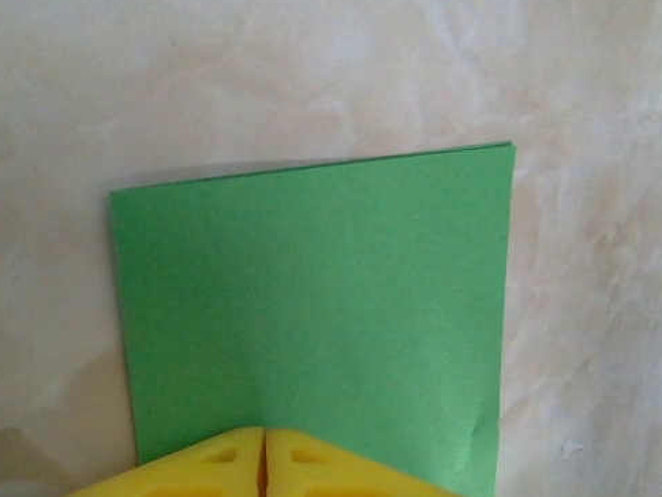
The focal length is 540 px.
camera to the green sheet at (322, 301) distance pls
In meters, please. Answer in a sentence.
=> From the lens, the green sheet at (322, 301) is about 0.097 m away.
Is the target, the green sheet at (322, 301), left or right of where the fingers are? Answer in a sentence.
=> Aligning the TCP with the green sheet at (322, 301) requires a shift to the right.
Which vertical adjustment, up or down in the camera picture, aims the jaws straight at the green sheet at (322, 301)? Answer in a sentence.
=> Going by the hand-eye camera, the hand must shift toward the green sheet at (322, 301) up.
